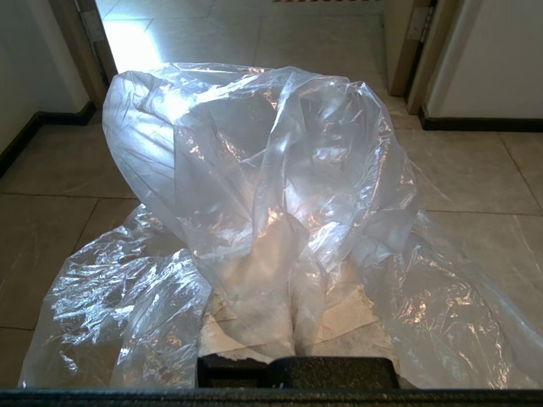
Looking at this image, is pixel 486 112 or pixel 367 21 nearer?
pixel 486 112

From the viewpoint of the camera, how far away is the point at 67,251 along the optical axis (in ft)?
2.987

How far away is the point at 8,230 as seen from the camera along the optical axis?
3.164 feet

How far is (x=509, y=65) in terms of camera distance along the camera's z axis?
1.097m

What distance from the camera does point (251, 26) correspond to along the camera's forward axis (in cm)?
190.4

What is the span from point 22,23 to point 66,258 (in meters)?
0.747

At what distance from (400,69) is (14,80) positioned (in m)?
1.316

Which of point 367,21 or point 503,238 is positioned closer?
point 503,238

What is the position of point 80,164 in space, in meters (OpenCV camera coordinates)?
(-0.625, -0.128, 1.156)

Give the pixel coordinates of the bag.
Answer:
[265, 186]

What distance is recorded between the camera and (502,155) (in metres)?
1.171

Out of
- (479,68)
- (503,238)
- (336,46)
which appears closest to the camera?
(503,238)

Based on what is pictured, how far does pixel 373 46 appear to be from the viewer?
1702 millimetres

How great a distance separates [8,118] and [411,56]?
136.0 centimetres

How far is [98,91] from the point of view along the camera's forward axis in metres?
1.323

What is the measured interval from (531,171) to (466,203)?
26.2 centimetres

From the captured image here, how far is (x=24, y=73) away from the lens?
117.1 cm

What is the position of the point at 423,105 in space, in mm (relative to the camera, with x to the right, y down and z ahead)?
(504, -325, 1264)
